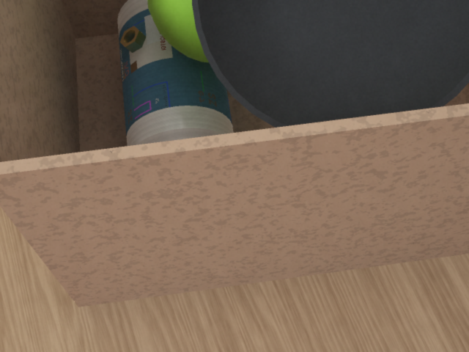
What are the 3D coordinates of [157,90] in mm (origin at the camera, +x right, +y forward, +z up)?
(-44, 388, 49)

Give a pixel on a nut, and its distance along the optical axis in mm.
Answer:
(133,39), 400 mm

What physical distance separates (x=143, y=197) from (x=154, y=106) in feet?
0.37

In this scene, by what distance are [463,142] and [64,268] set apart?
198 millimetres

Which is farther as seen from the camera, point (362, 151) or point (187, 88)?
point (187, 88)

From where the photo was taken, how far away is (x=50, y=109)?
1.205 feet

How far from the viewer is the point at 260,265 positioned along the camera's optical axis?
1.238 feet

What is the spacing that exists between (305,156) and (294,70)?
0.268 ft

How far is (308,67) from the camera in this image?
0.34 metres

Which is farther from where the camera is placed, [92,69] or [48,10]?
[92,69]

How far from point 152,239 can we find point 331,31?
133 mm

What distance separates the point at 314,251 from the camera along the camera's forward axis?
0.37 meters

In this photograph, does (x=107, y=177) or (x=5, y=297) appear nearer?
(x=107, y=177)

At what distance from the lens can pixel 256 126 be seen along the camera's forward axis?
45.0 cm

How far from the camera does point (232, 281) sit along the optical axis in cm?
39.7

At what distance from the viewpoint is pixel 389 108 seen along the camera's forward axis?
0.32 m

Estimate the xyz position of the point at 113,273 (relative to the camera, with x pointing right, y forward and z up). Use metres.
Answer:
(-0.064, 0.357, -0.051)

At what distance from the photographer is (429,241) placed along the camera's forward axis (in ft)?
1.25
